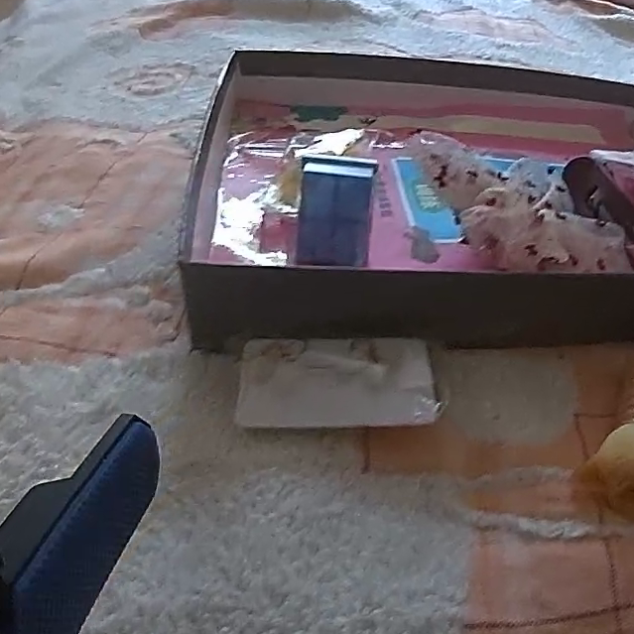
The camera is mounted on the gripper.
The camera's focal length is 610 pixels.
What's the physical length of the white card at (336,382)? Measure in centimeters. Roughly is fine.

I'd guess 7 cm.

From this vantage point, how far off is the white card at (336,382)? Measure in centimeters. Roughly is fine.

About 20 cm from the camera.

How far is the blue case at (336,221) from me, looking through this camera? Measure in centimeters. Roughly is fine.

The depth is 25 cm.

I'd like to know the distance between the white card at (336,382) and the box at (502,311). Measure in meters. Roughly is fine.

Roughly 0.07 m.

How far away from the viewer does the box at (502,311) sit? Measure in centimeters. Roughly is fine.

22 cm, roughly.

